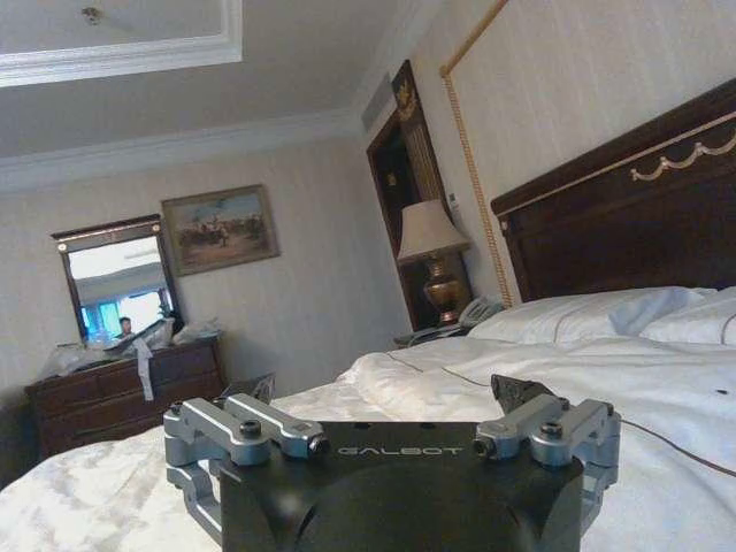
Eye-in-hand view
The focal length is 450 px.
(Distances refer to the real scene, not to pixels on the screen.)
Report the point-to-point distance between point x=139, y=219 and point x=117, y=283.
About 0.52 m
Estimate the camera's range to point x=117, y=283.
About 3.35 m
distance camera point x=489, y=21
About 2.05 m
Estimate the distance from the camera to point x=139, y=219.
About 3.44 m
how far away is point x=209, y=270 from the camera in this shot
About 3.57 m
Tell which is farther away: point x=649, y=377 or point x=514, y=248.
Point x=514, y=248
From where this photo was taken, how far away is point x=470, y=238?
About 2.67 m
